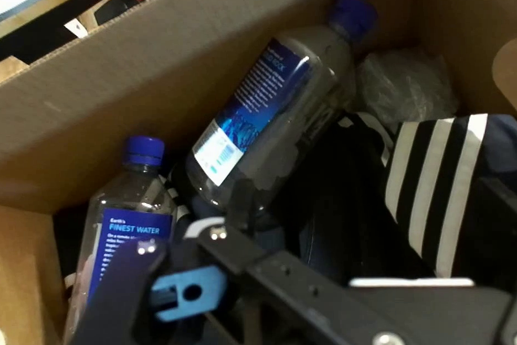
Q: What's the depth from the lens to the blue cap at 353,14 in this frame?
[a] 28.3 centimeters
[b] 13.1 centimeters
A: a
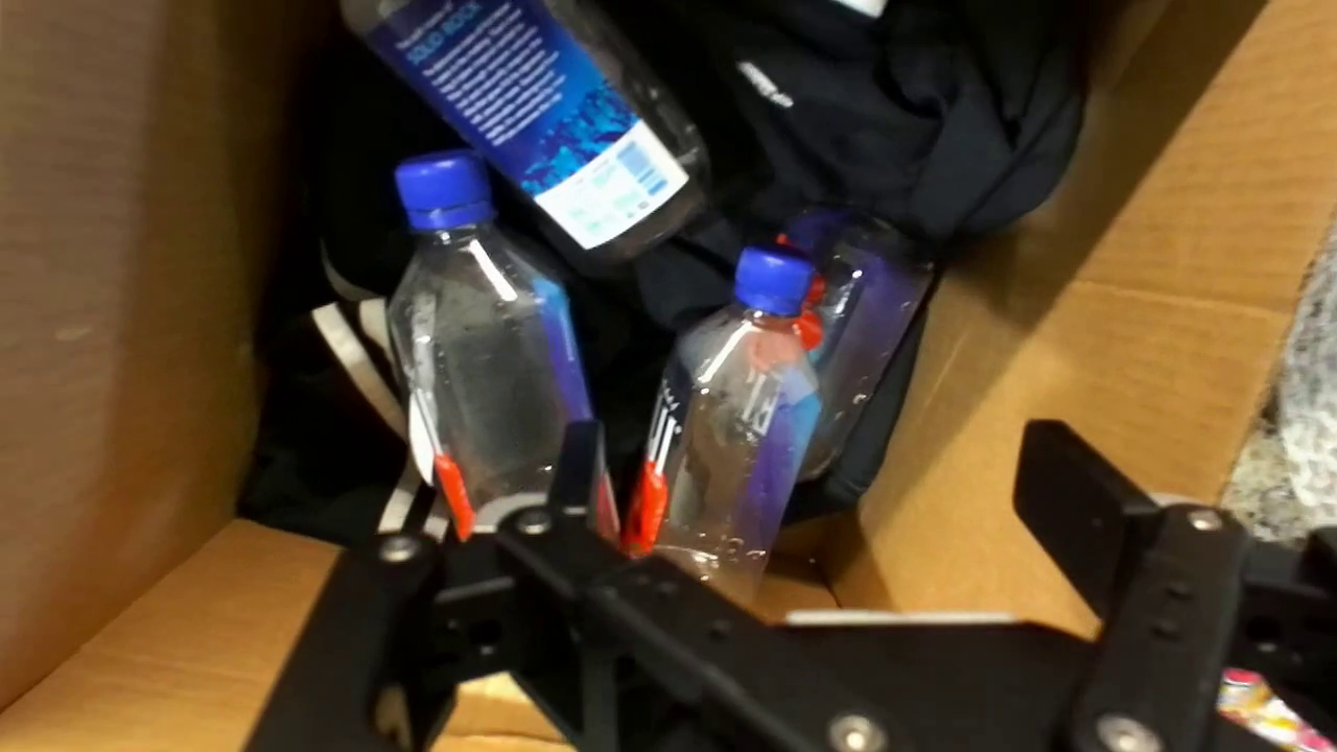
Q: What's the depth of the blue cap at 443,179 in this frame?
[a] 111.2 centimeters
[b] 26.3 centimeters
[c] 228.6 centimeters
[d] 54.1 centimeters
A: b
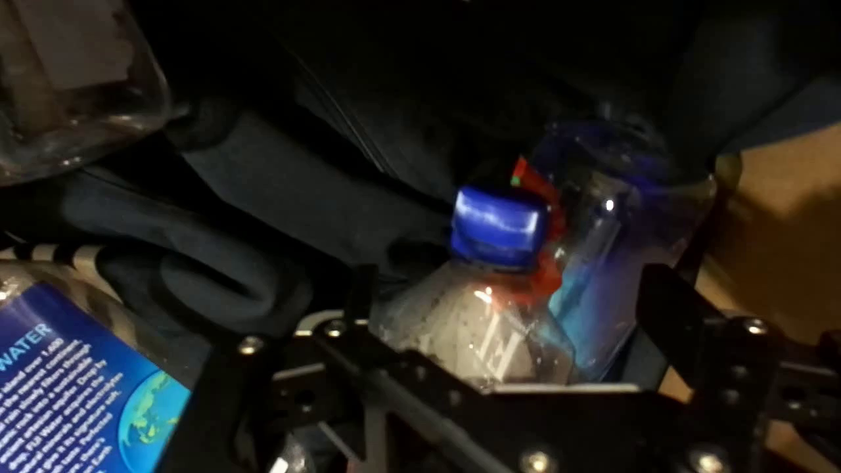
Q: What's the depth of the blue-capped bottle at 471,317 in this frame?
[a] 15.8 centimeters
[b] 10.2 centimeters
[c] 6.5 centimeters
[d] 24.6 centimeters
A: a
